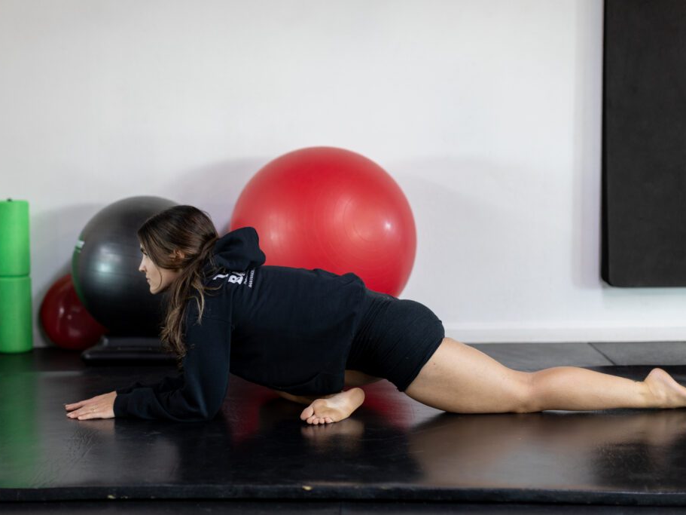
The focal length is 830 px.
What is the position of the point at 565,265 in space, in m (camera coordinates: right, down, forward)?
(1.18, 0.04, 4.36)

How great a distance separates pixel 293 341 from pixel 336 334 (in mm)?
136

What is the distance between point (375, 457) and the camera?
232 centimetres

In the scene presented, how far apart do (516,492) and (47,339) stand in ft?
10.0

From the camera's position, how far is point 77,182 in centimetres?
435

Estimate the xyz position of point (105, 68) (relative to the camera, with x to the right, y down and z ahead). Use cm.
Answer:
(-124, -99, 430)

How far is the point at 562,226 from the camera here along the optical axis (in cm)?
436

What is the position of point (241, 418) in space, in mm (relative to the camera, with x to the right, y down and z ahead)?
(-338, 533, 2744)

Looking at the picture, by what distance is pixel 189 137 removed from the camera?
4.34 meters

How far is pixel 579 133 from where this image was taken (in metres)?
4.31

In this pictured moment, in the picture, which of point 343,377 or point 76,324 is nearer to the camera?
point 343,377

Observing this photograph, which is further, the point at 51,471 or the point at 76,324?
the point at 76,324

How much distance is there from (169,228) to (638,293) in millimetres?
2777

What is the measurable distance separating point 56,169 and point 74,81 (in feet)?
1.53

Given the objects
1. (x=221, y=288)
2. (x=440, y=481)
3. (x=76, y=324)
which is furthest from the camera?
(x=76, y=324)

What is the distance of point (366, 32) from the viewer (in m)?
4.28

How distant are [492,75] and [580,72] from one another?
17.9 inches

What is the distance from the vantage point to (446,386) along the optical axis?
261 cm

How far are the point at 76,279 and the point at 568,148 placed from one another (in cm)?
255

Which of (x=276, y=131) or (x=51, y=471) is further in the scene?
(x=276, y=131)

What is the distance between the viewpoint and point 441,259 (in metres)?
4.38

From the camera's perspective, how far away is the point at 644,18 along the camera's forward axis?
4176mm

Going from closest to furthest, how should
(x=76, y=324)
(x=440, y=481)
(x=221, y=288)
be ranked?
1. (x=440, y=481)
2. (x=221, y=288)
3. (x=76, y=324)
